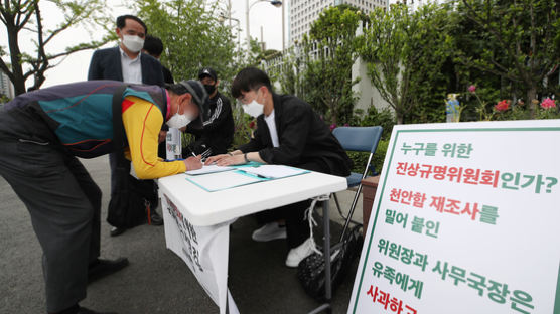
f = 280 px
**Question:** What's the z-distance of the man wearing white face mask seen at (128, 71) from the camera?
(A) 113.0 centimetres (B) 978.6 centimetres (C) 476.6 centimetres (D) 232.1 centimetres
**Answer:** D

